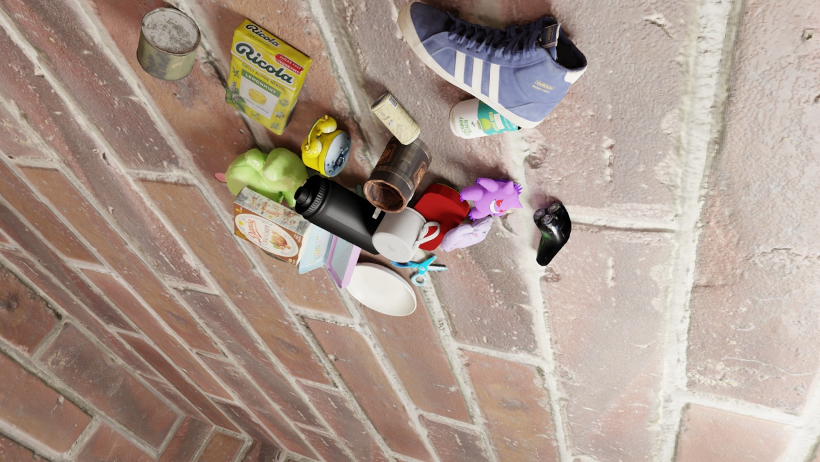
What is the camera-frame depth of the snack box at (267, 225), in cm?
114.3
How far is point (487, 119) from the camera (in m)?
0.807
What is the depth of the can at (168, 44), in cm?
95.8
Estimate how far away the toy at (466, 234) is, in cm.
102.8
